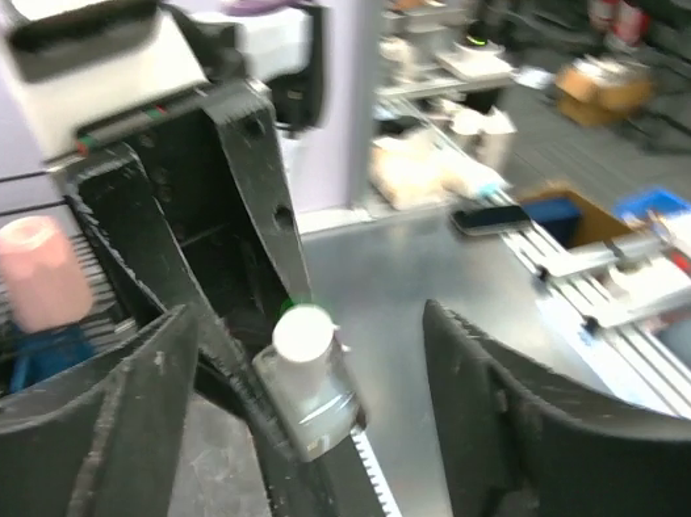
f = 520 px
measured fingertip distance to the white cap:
0.8 cm
